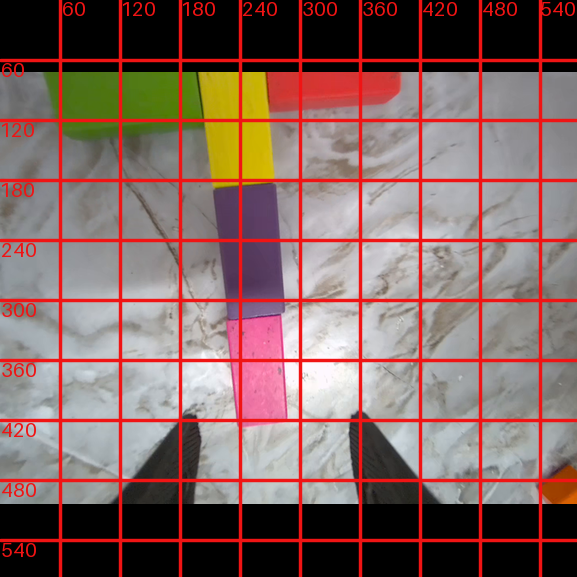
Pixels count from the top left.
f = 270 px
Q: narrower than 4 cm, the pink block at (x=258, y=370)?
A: Yes.
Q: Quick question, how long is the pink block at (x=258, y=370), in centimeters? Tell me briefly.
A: 6.0 cm.
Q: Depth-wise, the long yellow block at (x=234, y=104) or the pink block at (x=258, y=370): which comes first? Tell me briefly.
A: Going with the long yellow block.
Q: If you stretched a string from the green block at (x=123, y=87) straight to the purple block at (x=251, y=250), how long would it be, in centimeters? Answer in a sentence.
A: The distance is about 8.4 cm.
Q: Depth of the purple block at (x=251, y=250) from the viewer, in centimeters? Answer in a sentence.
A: That's 13.1 cm.
